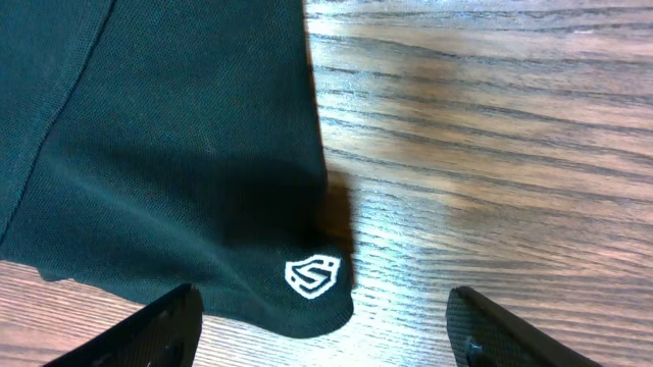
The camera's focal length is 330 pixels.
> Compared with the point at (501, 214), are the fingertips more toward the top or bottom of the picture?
bottom
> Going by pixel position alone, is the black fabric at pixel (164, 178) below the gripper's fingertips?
no
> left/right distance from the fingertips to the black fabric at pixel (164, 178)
6.1 cm left
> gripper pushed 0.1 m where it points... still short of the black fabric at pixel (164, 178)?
no
